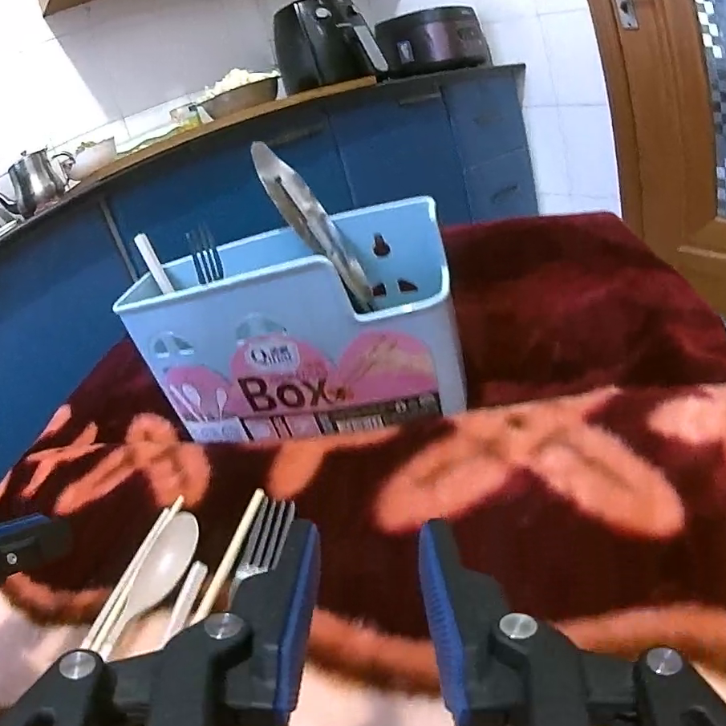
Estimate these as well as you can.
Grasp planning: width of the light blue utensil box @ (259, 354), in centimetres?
Approximately 12.6 centimetres
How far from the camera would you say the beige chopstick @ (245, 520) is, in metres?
Approximately 0.234 metres
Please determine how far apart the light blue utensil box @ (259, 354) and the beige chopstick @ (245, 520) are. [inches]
Approximately 3.5 inches
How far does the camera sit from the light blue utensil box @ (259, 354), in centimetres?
Approximately 25.9 centimetres
